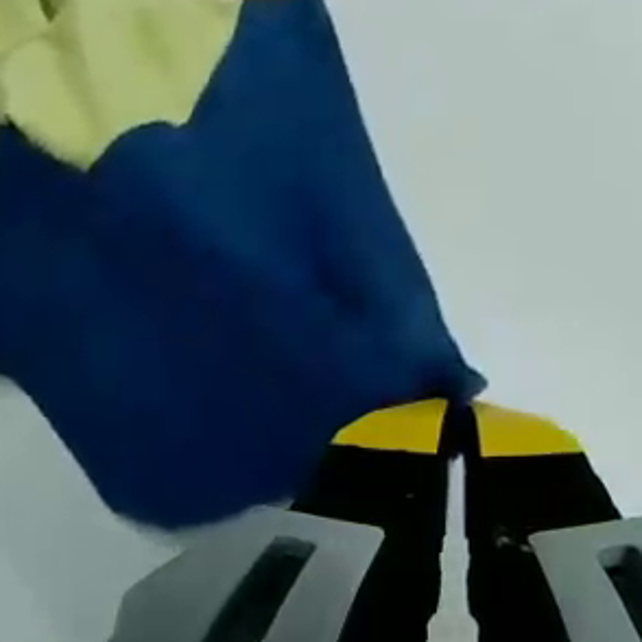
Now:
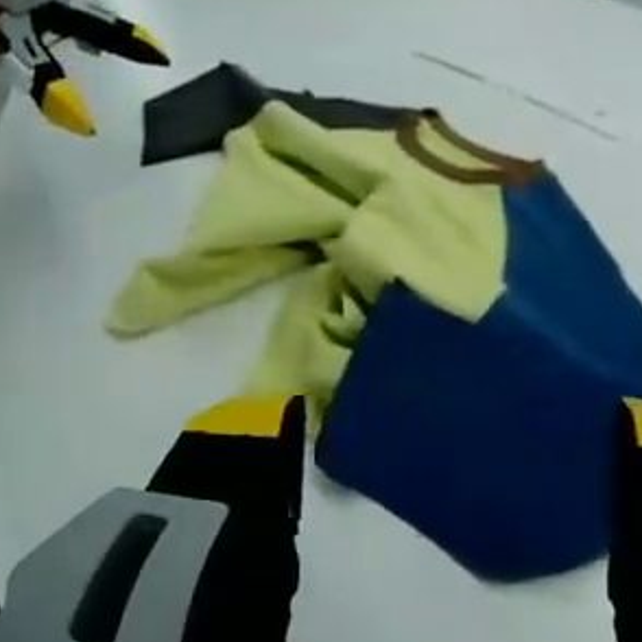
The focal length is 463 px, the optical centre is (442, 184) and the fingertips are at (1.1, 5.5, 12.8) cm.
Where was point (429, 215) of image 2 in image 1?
[114, 38]
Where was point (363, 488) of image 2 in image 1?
[13, 377]
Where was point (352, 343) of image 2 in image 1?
out of view
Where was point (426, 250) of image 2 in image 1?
[72, 81]
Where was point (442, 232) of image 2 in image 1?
[116, 58]
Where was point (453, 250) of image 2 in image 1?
[121, 79]
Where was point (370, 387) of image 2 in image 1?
[2, 258]
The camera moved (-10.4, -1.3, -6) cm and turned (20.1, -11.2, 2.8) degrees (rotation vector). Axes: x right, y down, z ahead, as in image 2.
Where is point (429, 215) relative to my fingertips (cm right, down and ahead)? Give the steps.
Match in image 1: (114, 38)
Lens distortion: too large to triangulate
Depth by eye ~ 23.8 cm
Right of the camera = (x - centre x) * depth / focal length = (429 - 442) * 23.8 / 463 = -0.7 cm
Down from the camera = (y - centre y) * depth / focal length = (215 - 184) * 23.8 / 463 = 1.6 cm
Offset = (right, down, depth) - fingertips = (-0.7, 1.6, 23.8) - (1.1, 5.5, 12.8) = (-1.8, -3.9, 11.0) cm
Between the fingers? no
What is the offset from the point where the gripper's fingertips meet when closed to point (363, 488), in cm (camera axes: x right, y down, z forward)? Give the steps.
Match in image 1: (13, 377)
Lens distortion: too large to triangulate
Depth by eye ~ 15.4 cm
Right of the camera ~ -3.1 cm
Down from the camera ~ 12.1 cm
Offset = (right, down, depth) - fingertips = (-3.1, 12.1, 15.4) - (1.1, 5.5, 12.8) = (-4.2, 6.6, 2.6) cm
Between the fingers? no
